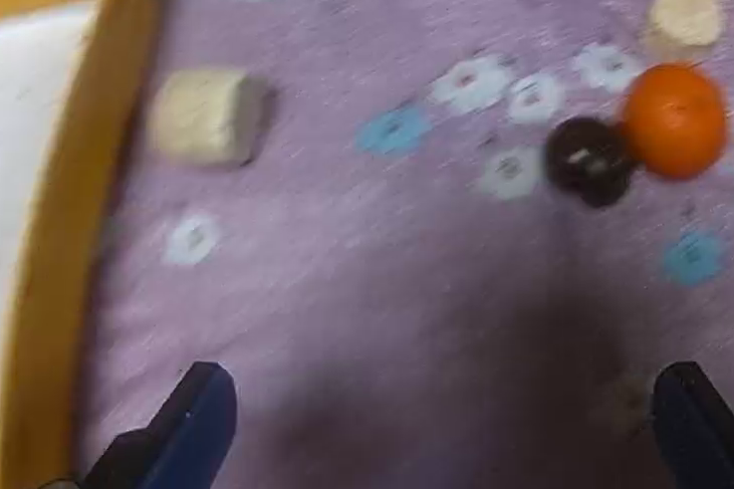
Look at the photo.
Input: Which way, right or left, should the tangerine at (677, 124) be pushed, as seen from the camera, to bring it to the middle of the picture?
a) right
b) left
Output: b
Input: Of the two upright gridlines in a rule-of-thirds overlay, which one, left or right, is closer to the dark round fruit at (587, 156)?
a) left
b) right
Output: b
